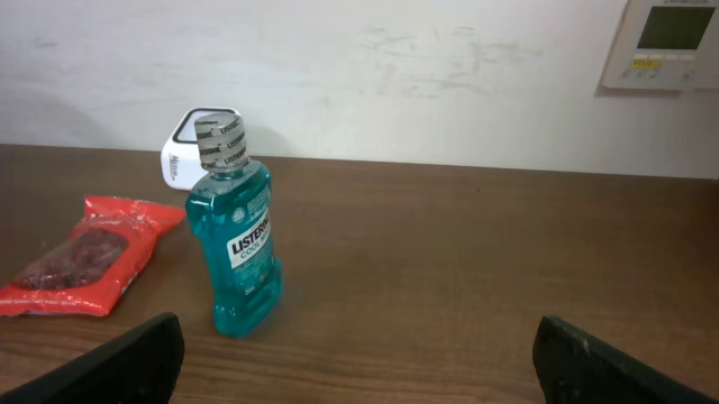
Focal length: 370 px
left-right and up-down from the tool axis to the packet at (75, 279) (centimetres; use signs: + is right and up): (-24, -12)
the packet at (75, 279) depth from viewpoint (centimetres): 31
